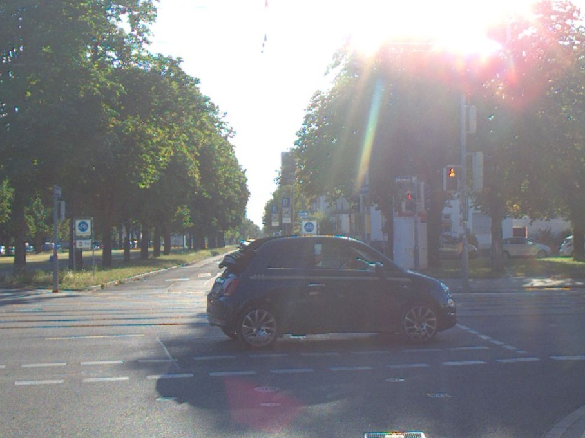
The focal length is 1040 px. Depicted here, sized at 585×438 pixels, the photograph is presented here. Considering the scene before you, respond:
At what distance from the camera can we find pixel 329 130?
46598 mm

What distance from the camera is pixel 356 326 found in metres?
14.3

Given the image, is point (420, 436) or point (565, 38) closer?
point (420, 436)

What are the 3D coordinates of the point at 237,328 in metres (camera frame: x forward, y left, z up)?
(13.89, 0.73, -1.39)

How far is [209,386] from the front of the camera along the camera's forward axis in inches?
429

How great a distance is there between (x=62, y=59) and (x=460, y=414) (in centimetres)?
3321

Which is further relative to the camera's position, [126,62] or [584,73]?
[126,62]

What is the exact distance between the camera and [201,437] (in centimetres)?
813

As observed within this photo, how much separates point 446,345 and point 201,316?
3.35 meters

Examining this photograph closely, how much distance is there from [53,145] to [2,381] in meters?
26.1

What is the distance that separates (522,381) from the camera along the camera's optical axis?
11.0 meters

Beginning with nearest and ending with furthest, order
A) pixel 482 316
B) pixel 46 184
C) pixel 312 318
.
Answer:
pixel 312 318 < pixel 482 316 < pixel 46 184

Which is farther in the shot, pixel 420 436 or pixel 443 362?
pixel 443 362

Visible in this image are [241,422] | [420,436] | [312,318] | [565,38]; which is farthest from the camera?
[565,38]

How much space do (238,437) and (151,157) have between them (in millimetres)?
53278

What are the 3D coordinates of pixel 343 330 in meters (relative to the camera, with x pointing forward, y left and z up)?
(14.27, -0.70, -1.47)

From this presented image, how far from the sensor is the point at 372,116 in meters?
43.2

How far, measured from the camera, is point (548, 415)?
9.02m

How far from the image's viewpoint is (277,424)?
344 inches

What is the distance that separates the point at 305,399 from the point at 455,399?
4.71 feet

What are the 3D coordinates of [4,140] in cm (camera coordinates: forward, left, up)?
(3575, 980, 255)

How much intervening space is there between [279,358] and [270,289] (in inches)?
50.8

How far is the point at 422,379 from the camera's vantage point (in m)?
11.2
